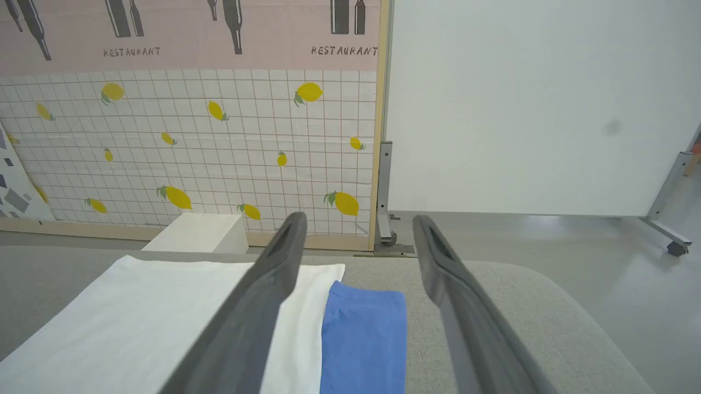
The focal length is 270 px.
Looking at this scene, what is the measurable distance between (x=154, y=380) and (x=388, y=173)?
86.9 cm

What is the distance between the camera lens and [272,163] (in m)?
0.86

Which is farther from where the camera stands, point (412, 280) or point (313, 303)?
point (412, 280)

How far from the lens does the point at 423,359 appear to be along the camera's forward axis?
0.28m

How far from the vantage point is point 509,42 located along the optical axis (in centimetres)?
81.2

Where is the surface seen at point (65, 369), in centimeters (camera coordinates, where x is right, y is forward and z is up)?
(-29.3, 25.8, -17.8)

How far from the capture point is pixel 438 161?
100.4 cm

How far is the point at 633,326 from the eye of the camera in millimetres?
739

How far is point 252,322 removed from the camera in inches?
2.57

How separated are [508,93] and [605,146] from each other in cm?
43.7

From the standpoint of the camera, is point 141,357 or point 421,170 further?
point 421,170

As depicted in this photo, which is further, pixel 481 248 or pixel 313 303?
pixel 481 248

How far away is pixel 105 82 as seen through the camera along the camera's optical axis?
2.517ft

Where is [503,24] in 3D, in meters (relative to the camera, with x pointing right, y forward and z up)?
(0.460, 0.792, 0.517)

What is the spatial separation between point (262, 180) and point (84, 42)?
623 millimetres

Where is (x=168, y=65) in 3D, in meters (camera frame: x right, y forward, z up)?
(-0.509, 0.741, 0.368)

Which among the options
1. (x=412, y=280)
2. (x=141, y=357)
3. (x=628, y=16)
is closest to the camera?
(x=141, y=357)

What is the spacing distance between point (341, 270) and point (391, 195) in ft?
2.32

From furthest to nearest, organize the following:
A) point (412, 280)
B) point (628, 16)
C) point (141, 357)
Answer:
point (628, 16)
point (412, 280)
point (141, 357)

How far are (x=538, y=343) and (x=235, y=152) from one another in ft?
2.81

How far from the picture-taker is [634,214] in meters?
1.06

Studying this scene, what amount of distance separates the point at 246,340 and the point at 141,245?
125.5 centimetres

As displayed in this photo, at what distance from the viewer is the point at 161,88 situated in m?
0.77
